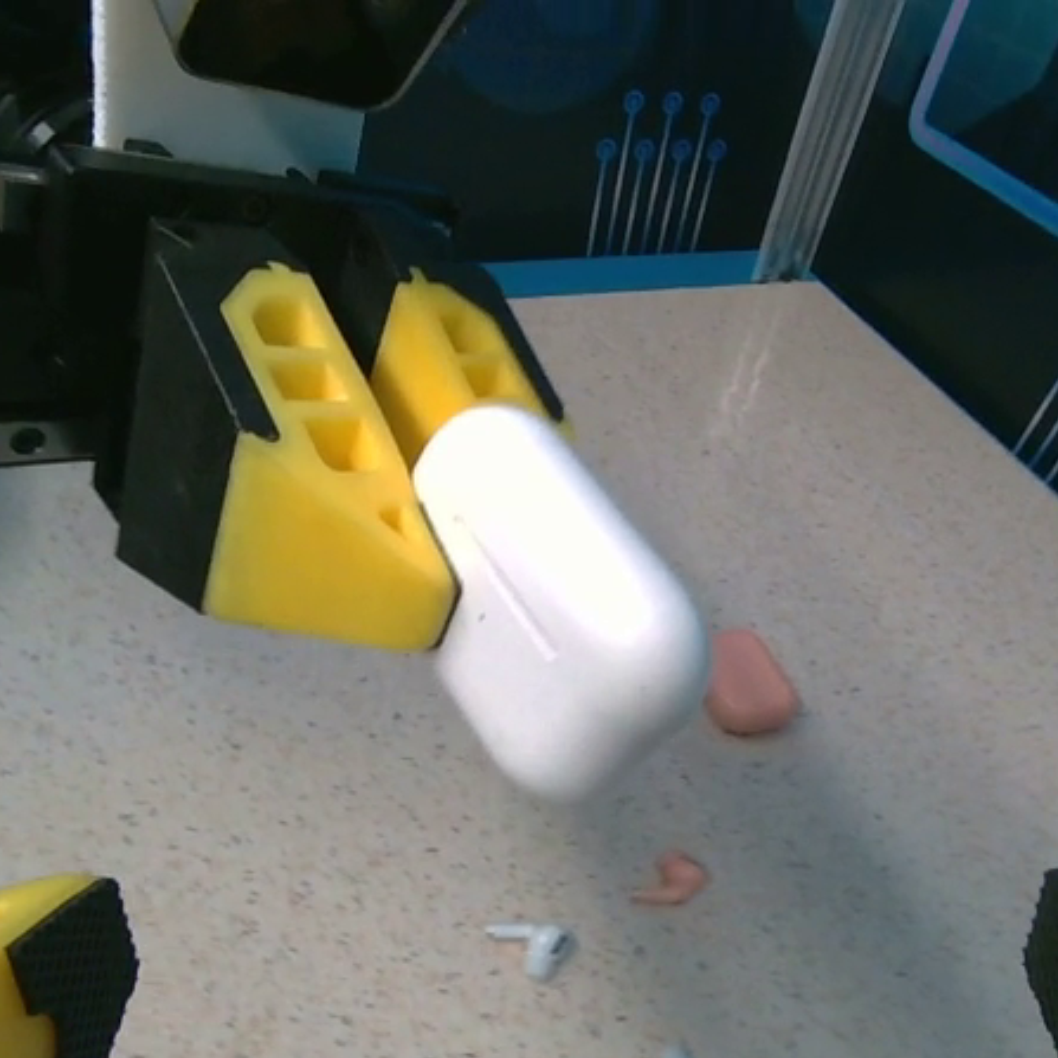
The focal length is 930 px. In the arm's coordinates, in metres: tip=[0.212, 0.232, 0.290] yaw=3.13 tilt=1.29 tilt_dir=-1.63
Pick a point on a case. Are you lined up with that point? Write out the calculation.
Case: pixel (557, 604)
Spot straight below the gripper: below the picture
Offset right in the picture ≈ -0.003 m
Offset up in the picture ≈ 0.048 m
Picture right, in the arm's axes = (cos(yaw), sin(yaw)) = (cos(3.13), sin(3.13)) = (-1.000, 0.012)
Picture up, in the arm's axes = (-sin(yaw), cos(yaw)) = (-0.012, -1.000)
Move = offset right × picture right + offset up × picture up = -0.003 × (-1.000, 0.012) + 0.048 × (-0.012, -1.000) = (0.002, -0.048) m
New position = tip + move = (0.212, 0.232) + (0.002, -0.048) = (0.214, 0.184) m
Length of the move = √(0.002² + (-0.048)²) = 0.048 m
Lined up (within 0.02 m)? 0.048 ≥ 0.02, so no
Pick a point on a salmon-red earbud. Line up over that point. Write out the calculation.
Salmon-red earbud: pixel (673, 881)
Spot straight below the gripper: below the picture
Offset right in the picture ≈ 0.089 m
Offset up in the picture ≈ 0.159 m
Picture right, in the arm's axes = (cos(yaw), sin(yaw)) = (cos(3.13), sin(3.13)) = (-1.000, 0.012)
Picture up, in the arm's axes = (-sin(yaw), cos(yaw)) = (-0.012, -1.000)
Move = offset right × picture right + offset up × picture up = 0.089 × (-1.000, 0.012) + 0.159 × (-0.012, -1.000) = (-0.091, -0.158) m
New position = tip + move = (0.212, 0.232) + (-0.091, -0.158) = (0.121, 0.074) m
Length of the move = √((-0.091)² + (-0.158)²) = 0.182 m
Lined up before moving (within 0.02 m)? 0.182 ≥ 0.02, so no
